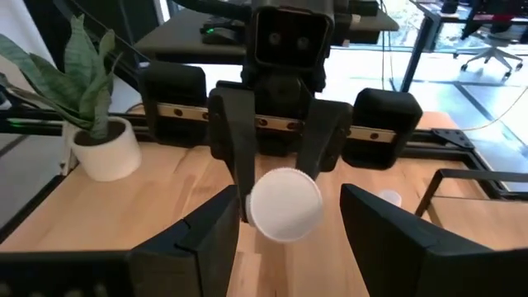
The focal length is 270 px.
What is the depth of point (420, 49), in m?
2.15
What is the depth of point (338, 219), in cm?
39.8
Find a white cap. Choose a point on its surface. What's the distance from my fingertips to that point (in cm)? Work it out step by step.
Where the fingertips would meet: at (296, 194), depth: about 10.9 cm
White cap: at (285, 199), depth: about 10.2 cm
Ahead = object depth - fingertip depth = 10.2 - 10.9 = -0.7 cm
Right of the fingertips: about -0.5 cm
Down from the fingertips: about 0.0 cm
Straight-line distance = sqrt(ahead^2 + right^2 + down^2) = sqrt((-0.7)^2 + (-0.5)^2 + 0.0^2) = 0.9 cm
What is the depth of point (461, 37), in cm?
282.0
